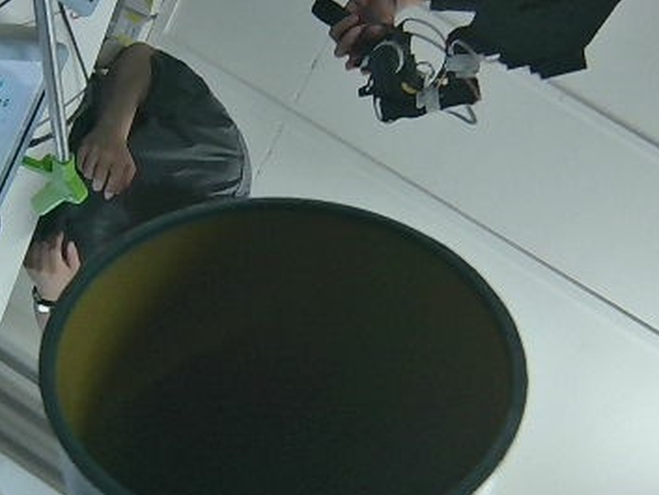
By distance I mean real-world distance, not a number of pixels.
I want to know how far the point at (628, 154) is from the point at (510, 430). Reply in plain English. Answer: Between the point at (628, 154) and the point at (510, 430), the distance is 230.8cm.
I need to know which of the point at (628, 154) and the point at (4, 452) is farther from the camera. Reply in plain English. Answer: Of the two, the point at (628, 154) and the point at (4, 452), the farther is the point at (628, 154).
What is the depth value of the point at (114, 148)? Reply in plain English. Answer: The picture puts the point at (114, 148) at a depth of 134.4cm.
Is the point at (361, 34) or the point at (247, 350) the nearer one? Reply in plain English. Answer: Comparing the point at (361, 34) with the point at (247, 350), the nearer to the camera is the point at (247, 350).
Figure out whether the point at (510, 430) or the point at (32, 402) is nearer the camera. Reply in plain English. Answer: Looking at the point at (32, 402) and the point at (510, 430), what sits nearer the lens is the point at (510, 430).
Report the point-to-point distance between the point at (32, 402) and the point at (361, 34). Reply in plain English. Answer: Taking depth into account, the point at (32, 402) and the point at (361, 34) are 84.6cm apart.
